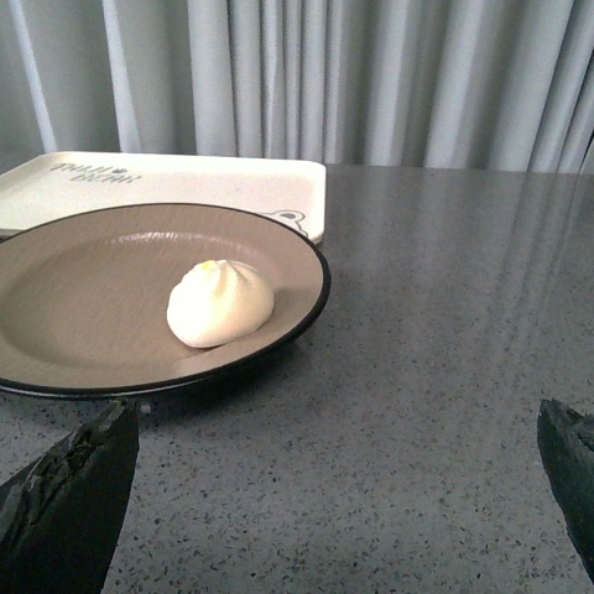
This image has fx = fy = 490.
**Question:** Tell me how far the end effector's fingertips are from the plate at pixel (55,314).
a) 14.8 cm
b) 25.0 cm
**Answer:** b)

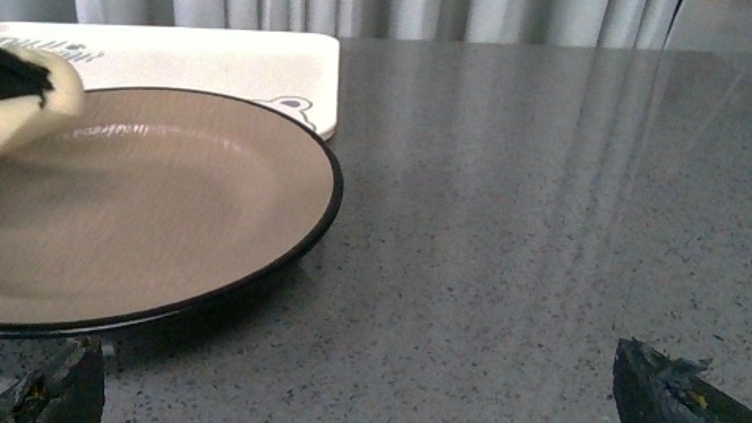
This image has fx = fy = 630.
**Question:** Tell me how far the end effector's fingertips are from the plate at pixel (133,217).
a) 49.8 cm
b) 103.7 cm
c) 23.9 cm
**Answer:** c)

